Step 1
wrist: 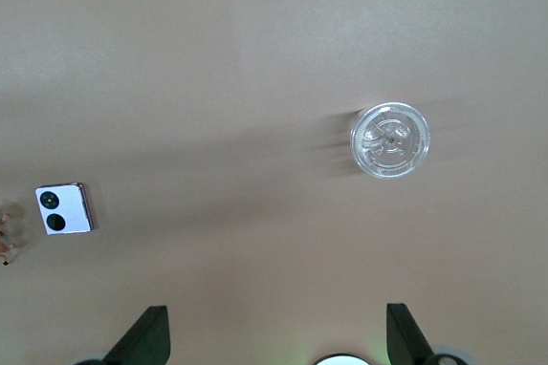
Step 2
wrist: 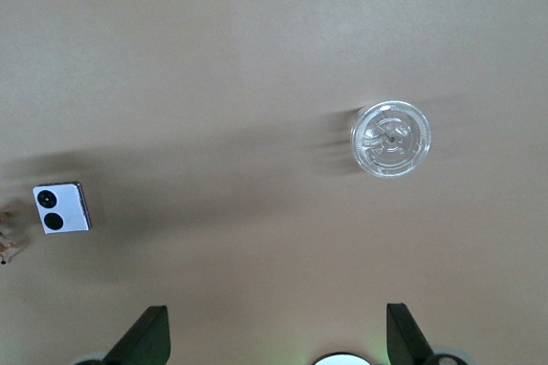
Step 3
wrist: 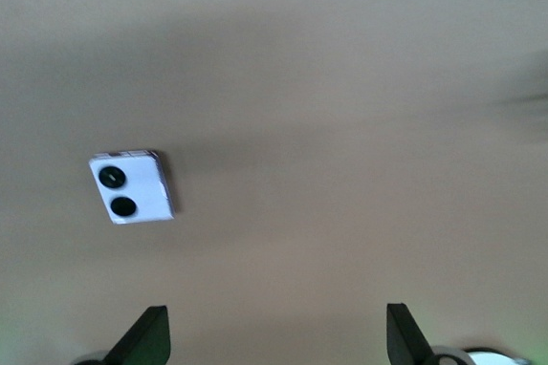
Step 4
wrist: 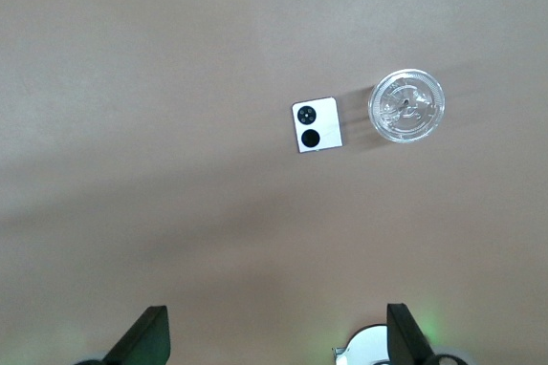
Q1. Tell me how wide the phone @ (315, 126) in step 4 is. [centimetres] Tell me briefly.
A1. The real width of the phone @ (315, 126) in step 4 is roughly 7.7 cm.

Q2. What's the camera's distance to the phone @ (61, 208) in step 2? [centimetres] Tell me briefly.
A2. The depth of the phone @ (61, 208) in step 2 is 61.1 cm.

